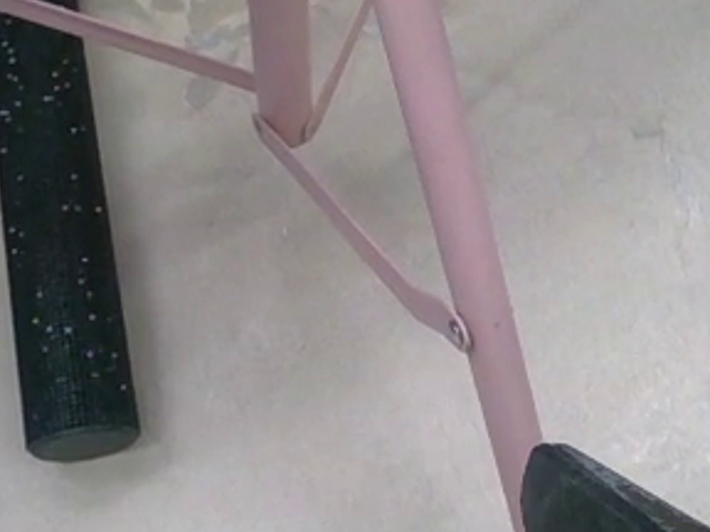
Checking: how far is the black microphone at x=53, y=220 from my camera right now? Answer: 0.369 metres
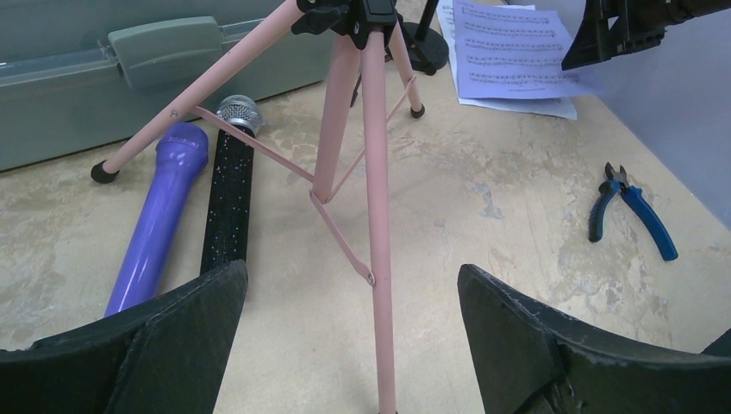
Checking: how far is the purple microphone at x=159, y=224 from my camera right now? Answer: 0.334 metres
